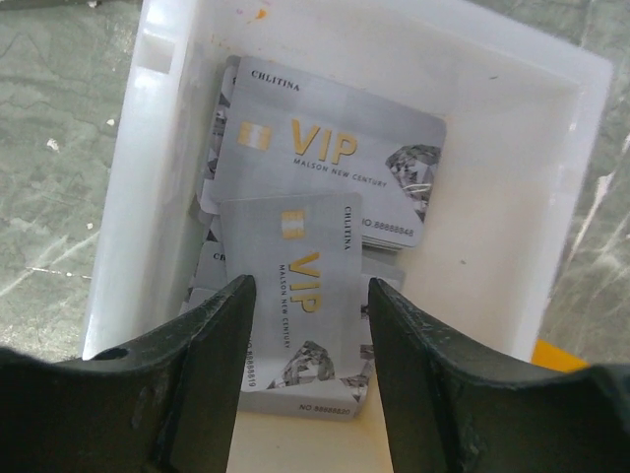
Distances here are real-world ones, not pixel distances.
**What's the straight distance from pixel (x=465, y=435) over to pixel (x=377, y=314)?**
Around 0.079 meters

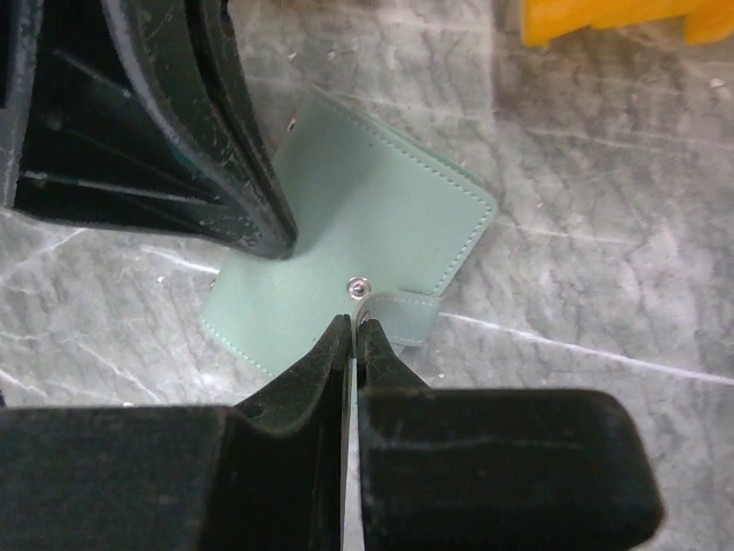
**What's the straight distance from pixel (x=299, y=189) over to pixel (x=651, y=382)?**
Around 0.150 meters

